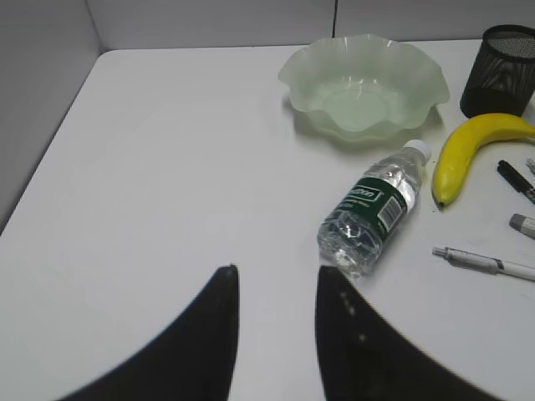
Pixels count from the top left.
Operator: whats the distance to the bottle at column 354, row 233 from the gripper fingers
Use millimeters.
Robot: 260 mm
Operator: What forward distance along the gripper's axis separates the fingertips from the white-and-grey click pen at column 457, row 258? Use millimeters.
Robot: 250 mm
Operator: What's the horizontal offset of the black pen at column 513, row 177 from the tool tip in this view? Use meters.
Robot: 0.270 m right
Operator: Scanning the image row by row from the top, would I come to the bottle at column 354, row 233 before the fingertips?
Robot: yes
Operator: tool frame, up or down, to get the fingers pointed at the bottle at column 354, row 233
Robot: down
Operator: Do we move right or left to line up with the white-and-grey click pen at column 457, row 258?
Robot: right
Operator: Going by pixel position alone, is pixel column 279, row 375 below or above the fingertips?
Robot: below
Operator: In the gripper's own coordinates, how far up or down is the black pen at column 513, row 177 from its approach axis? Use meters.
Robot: 0.084 m down
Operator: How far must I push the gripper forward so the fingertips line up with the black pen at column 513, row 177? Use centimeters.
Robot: 33.9 cm
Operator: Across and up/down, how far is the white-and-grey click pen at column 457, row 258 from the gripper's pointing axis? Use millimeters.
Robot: 179 mm right, 135 mm down
